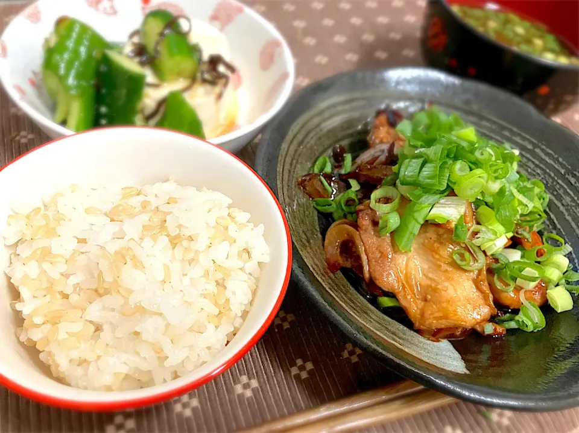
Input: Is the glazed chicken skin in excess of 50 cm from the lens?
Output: no
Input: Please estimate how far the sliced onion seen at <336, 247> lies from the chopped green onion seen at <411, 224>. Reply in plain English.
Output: ~3.5 cm
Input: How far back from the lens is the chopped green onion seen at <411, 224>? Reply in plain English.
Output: It's roughly 28.1 cm from the lens.
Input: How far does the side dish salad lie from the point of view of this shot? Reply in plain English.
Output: 31.3 cm.
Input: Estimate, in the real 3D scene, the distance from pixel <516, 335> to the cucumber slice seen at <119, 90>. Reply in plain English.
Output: The distance is about 22.0 cm.
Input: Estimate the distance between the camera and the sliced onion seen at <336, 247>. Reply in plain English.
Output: Looks like 28.8 cm.
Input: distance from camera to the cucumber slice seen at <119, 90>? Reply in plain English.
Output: The camera is 31.6 cm from the cucumber slice seen at <119, 90>.
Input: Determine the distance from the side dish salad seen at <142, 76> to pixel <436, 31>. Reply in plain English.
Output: About 18.4 cm.
